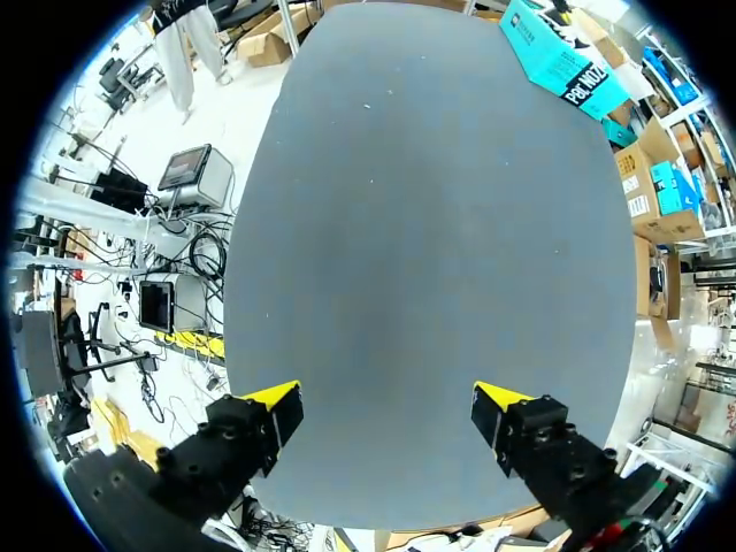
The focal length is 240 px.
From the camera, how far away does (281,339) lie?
0.252m

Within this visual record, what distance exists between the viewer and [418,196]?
261mm

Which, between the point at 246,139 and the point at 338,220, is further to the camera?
the point at 246,139

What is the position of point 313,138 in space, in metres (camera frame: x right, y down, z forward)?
(-0.090, -0.200, 0.257)

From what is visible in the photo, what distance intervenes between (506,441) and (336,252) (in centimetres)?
23.3

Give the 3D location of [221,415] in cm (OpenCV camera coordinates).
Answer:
(-5.5, 4.2, 6.0)

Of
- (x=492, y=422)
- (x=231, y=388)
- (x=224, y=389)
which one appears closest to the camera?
(x=492, y=422)

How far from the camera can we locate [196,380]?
969 millimetres

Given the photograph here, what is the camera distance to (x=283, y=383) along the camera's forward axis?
251 millimetres

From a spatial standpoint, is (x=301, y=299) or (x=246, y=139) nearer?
(x=301, y=299)

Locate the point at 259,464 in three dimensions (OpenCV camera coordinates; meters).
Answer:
(-0.043, 0.060, 0.061)

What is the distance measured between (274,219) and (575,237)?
416 mm

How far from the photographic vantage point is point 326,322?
25.4 centimetres

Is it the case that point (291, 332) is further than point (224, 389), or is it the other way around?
point (224, 389)

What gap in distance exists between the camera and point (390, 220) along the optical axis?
25.9 centimetres

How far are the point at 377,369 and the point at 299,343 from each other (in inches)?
3.58

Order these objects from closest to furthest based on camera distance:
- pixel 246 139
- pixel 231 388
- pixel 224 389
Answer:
pixel 231 388 < pixel 246 139 < pixel 224 389

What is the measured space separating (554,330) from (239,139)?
137.2cm

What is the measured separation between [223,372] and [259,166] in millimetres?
1113

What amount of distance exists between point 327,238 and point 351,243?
0.090 ft

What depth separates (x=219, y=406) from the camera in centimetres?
6.4

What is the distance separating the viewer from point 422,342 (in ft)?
0.846

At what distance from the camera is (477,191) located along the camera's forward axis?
264 millimetres
